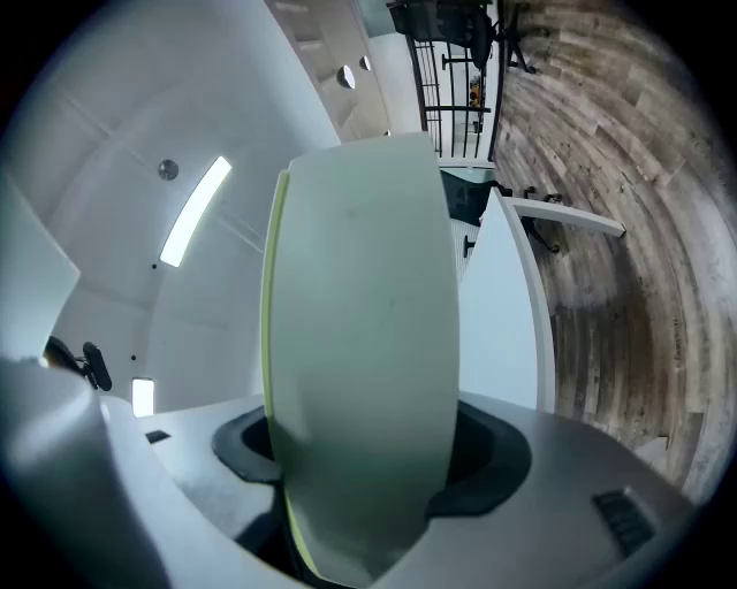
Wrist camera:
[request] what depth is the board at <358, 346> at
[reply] 0.06m
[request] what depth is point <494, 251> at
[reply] 0.57m
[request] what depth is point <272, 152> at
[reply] 1.98m
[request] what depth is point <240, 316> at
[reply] 2.00m
